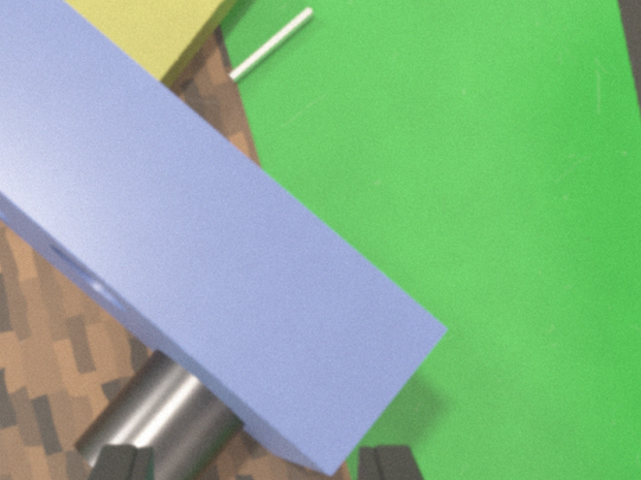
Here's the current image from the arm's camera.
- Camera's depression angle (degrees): 74°
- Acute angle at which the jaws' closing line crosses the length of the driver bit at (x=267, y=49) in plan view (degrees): 43°
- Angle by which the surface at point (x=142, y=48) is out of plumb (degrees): 90°
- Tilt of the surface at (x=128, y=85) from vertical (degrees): 90°
